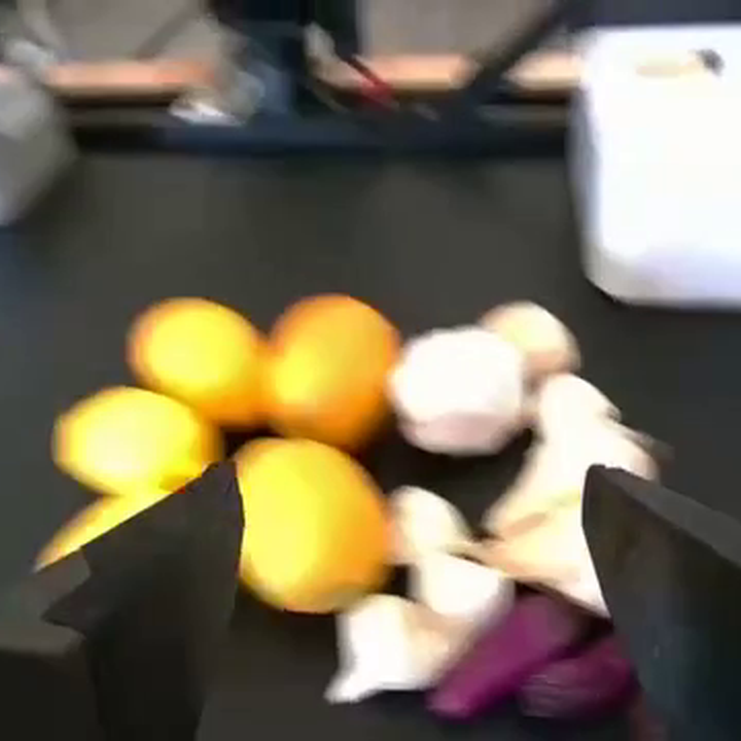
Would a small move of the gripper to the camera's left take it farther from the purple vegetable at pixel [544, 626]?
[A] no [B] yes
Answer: B
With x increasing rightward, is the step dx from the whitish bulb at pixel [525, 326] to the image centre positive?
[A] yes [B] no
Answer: B
